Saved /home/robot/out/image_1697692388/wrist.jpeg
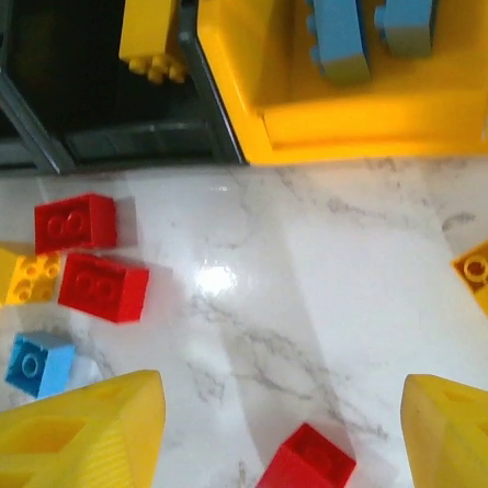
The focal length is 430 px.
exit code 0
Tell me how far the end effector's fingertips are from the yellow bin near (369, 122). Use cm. 12.3
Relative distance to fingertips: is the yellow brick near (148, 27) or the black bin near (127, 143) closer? black bin
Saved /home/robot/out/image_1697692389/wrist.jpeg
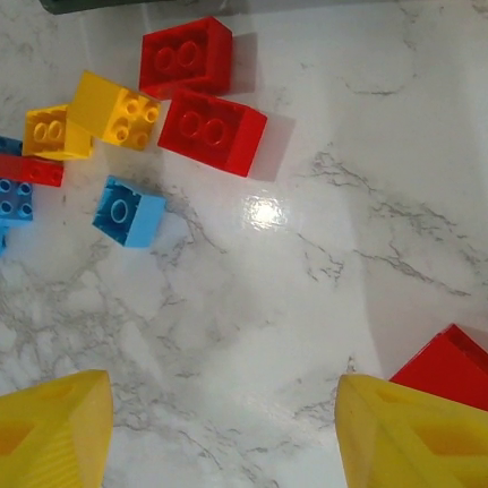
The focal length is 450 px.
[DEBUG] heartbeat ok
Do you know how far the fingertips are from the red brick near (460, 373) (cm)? 9.0
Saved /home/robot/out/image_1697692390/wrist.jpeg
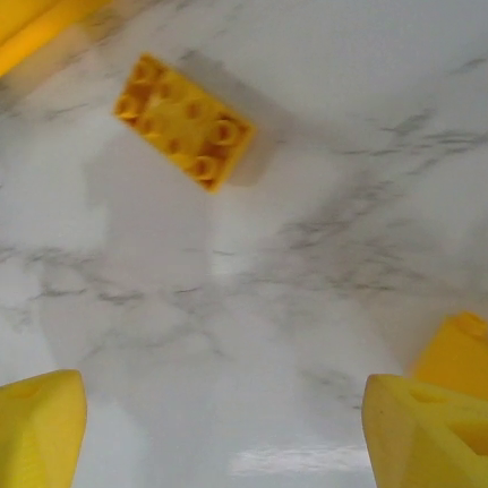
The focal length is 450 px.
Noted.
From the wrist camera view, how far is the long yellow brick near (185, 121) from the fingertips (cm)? 11.7
